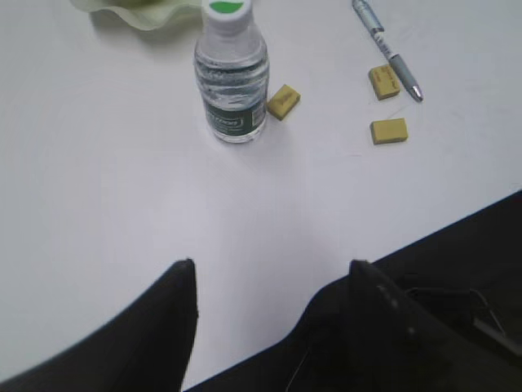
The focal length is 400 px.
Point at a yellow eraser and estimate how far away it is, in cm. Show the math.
Pixel: (287, 97)
Opposite edges: (272, 114), (293, 90)
Size in the image = √((293 - 272)² + (114 - 90)²) = 32 px
Actual size ≈ 3.3 cm
Distance = focal length × actual size / size in the image = 400 × 3.3 / 32 = 41.2 cm
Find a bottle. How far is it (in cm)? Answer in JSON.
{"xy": [231, 56], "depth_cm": 27.1}
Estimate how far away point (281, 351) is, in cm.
34.7
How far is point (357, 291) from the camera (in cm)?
10.5
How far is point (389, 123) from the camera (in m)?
0.40
